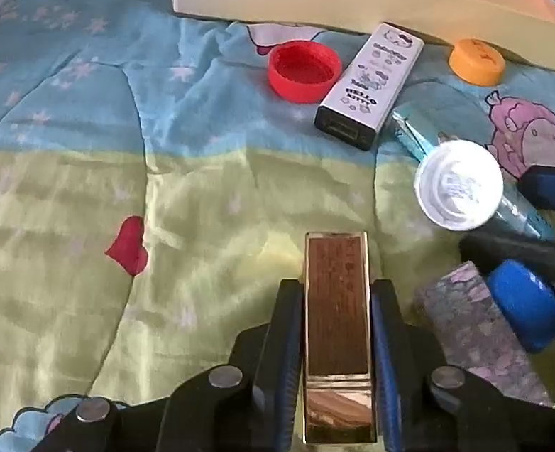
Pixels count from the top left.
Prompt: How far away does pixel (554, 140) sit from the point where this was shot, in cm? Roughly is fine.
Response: Around 18 centimetres.

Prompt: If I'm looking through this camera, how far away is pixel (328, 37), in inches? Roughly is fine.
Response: Pixel (328, 37) sits about 8 inches away.

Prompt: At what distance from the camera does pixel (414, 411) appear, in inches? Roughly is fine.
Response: It's 3 inches away.

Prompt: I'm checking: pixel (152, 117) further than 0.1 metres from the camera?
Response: yes

